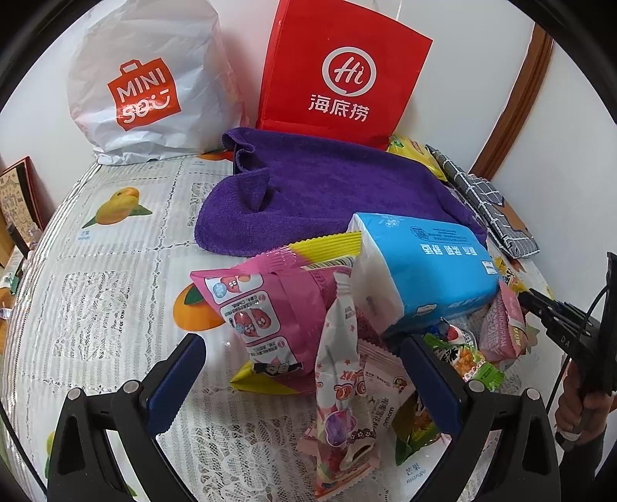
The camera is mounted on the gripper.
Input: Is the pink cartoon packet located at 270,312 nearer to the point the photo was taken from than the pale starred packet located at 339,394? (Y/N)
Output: N.
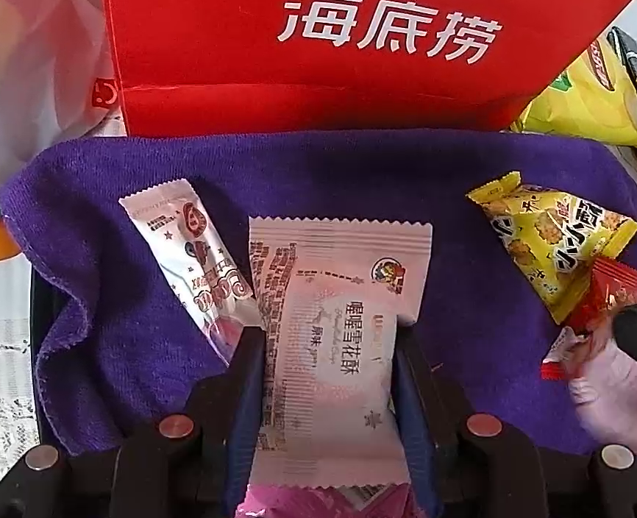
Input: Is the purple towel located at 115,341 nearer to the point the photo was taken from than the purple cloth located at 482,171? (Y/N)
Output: Y.
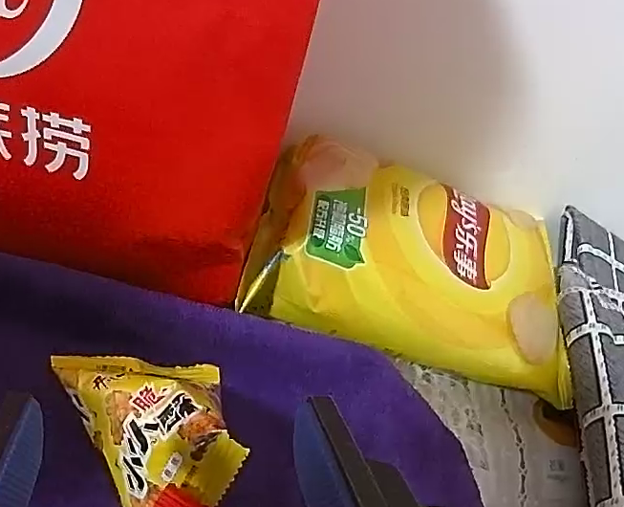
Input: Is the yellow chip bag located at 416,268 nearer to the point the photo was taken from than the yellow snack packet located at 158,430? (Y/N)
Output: N.
